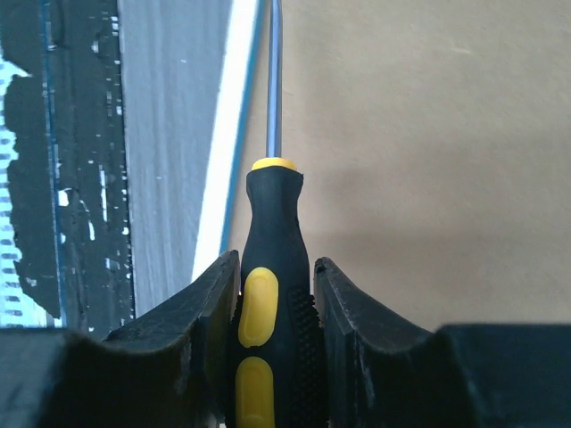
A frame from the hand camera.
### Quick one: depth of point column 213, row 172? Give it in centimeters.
24.0 centimeters or so.

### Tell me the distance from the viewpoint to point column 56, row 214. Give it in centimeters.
Its depth is about 27.8 centimeters.

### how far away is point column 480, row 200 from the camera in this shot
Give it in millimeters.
The depth is 192 millimeters.

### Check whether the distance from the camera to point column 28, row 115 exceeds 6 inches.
Yes.

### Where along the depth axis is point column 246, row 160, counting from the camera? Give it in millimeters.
I'd estimate 228 millimeters.

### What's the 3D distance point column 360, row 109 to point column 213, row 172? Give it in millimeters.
Around 96 millimeters, point to point.

